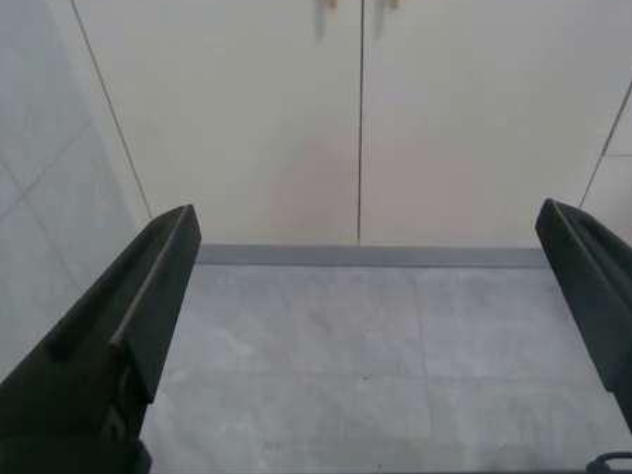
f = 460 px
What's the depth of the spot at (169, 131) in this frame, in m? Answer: 0.750 metres
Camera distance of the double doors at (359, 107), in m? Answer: 0.702 metres
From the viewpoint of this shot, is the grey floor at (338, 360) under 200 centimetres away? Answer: yes
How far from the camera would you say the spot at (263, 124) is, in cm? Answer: 73.2 centimetres
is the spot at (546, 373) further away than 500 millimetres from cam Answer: yes
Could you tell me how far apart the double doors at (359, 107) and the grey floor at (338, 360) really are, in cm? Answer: 45.1 centimetres
